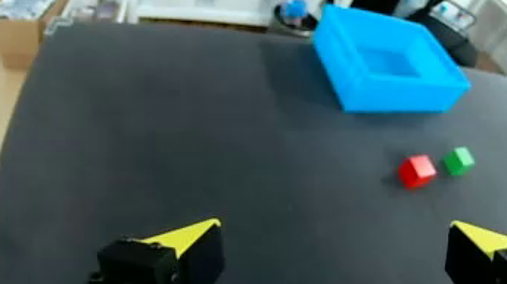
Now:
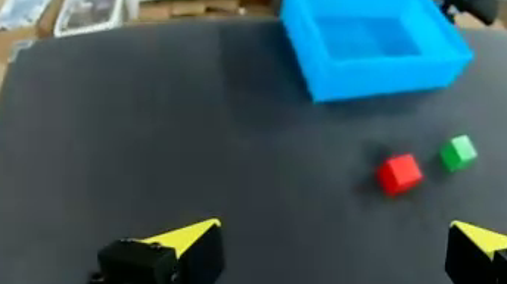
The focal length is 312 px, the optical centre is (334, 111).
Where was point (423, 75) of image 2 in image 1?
[430, 97]
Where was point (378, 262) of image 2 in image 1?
[404, 242]
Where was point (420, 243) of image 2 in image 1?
[436, 230]
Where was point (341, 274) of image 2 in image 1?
[376, 249]
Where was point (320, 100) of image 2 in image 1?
[349, 110]
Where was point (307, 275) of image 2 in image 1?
[349, 249]
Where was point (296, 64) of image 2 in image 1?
[326, 78]
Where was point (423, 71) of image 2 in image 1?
[431, 93]
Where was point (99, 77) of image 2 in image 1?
[149, 61]
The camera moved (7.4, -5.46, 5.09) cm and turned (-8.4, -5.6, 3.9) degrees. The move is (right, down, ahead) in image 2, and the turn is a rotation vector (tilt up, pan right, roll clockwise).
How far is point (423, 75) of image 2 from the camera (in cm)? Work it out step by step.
In image 1: (430, 97)
Lens distortion: small
With the camera's turn undone = (430, 97) rotated by (8.4, 5.6, -3.9) degrees = (464, 41)
Shift in x = 464 − 423 = 41 px
Pixels from centre = 464 − 334 = 130 px
Depth = (focal length × move right − pixels from centre × move ahead) ÷ shift = (312 × 7.4 − 130 × 5.09) ÷ 41 = (2308.8 − 661.7) ÷ 41 = 1647.1 ÷ 41 = 40.2 cm
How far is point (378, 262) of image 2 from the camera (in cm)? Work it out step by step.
In image 1: (404, 242)
Lens distortion: too large to triangulate
Estimated depth ≈ 27.0 cm
